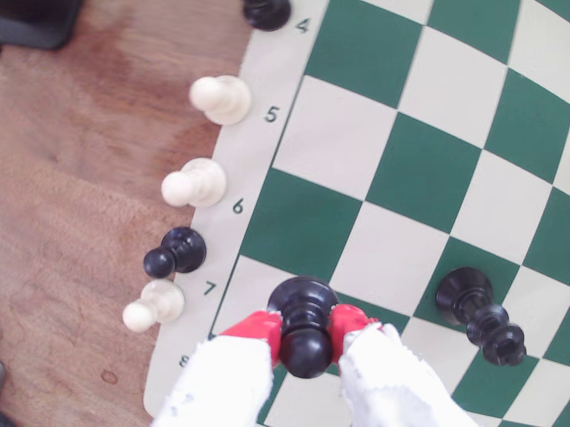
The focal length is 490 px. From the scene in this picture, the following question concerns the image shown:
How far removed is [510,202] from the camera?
0.179 meters

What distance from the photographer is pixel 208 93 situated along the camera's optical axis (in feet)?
0.492

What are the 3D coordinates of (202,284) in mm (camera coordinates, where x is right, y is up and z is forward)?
(-33, -28, 192)

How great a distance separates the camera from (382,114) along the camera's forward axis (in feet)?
0.578

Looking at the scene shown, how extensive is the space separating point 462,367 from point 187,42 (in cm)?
17.8

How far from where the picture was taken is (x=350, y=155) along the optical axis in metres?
0.180

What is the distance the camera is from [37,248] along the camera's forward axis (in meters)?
0.195

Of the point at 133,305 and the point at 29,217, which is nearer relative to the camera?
the point at 133,305

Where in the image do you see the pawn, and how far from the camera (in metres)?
[305, 328], 0.106 metres

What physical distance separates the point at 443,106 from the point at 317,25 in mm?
57

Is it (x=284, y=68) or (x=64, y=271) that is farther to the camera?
(x=64, y=271)

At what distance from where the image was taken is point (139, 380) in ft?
0.668

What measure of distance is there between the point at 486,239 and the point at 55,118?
0.186m

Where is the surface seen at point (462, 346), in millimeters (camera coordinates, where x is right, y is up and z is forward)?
(76, -57, 191)

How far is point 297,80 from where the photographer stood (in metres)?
0.175

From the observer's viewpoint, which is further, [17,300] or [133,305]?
[17,300]

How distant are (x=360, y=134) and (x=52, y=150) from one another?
127 millimetres

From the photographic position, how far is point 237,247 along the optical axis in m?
0.188
